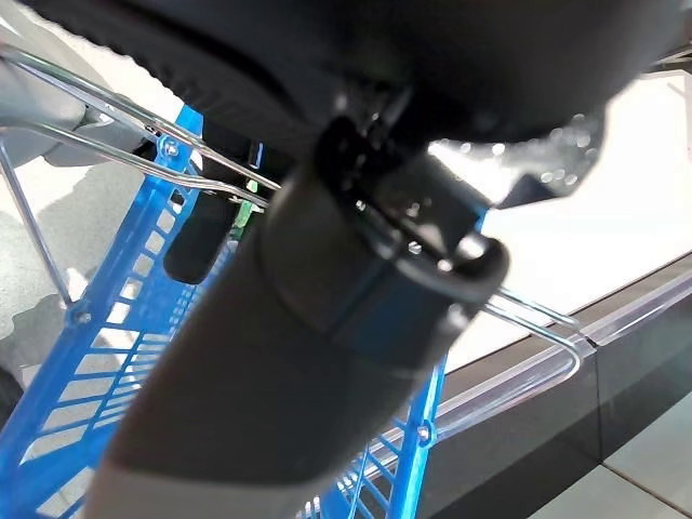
Question: quick q: the point at (x=641, y=329) under 15 inches from the cam?
A. No
B. Yes
Answer: A. No

Question: Which has the larger distance to the camera, the point at (x=451, y=440) or the point at (x=603, y=258)?
A. the point at (x=603, y=258)
B. the point at (x=451, y=440)
Answer: A. the point at (x=603, y=258)

Question: Under 10 inches from the camera, the point at (x=89, y=180)?
A. No
B. Yes
Answer: A. No

Question: Of the point at (x=519, y=495) and the point at (x=640, y=177), is the latter farther from the camera?
A. No
B. Yes
Answer: B. Yes

